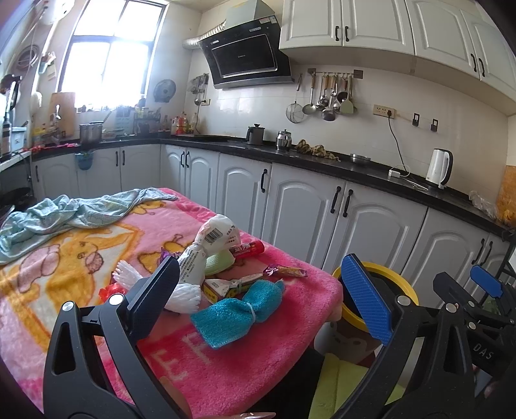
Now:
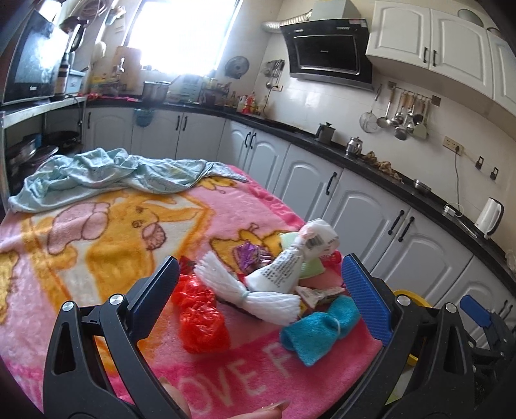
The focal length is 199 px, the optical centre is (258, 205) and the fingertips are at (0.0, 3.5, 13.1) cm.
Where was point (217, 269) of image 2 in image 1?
[128, 273]
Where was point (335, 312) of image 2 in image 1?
[249, 297]
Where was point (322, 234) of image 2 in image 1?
[219, 227]
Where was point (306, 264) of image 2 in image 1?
[214, 258]
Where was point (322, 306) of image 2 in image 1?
[239, 294]
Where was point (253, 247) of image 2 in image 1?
[168, 253]
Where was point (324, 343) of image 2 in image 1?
[233, 326]
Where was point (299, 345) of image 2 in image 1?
[203, 329]
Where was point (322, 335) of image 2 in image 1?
[230, 318]
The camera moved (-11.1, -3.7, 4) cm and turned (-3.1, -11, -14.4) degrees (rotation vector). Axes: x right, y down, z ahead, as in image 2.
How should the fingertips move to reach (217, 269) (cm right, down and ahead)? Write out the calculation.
Match in image 1: (128, 273)
Lens distortion: too large to triangulate
Estimated depth ≈ 23.3 cm
Right of the camera ≈ -5.1 cm
Down from the camera ≈ 7.9 cm
From the fingertips = (right, down, depth) − fingertips = (-5.1, 7.9, 23.3) − (0.0, 3.5, 13.1) = (-5.1, 4.4, 10.2) cm
Would closing now pinch that exact spot? no
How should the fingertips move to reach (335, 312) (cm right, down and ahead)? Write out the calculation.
Match in image 1: (249, 297)
Lens distortion: too large to triangulate
Estimated depth ≈ 25.8 cm
Right of the camera ≈ 11.9 cm
Down from the camera ≈ 16.6 cm
From the fingertips = (right, down, depth) − fingertips = (11.9, 16.6, 25.8) − (0.0, 3.5, 13.1) = (11.9, 13.1, 12.7) cm
Would closing now pinch that exact spot? no
